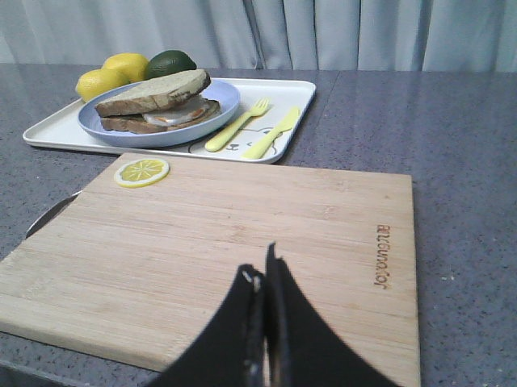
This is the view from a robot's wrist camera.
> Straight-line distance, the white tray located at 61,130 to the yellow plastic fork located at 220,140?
roughly 0.255 m
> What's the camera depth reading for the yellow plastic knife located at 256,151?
roughly 0.479 m
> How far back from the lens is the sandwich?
roughly 0.489 m
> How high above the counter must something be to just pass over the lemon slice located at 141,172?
roughly 0.020 m
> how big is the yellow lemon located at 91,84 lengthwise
roughly 0.073 m
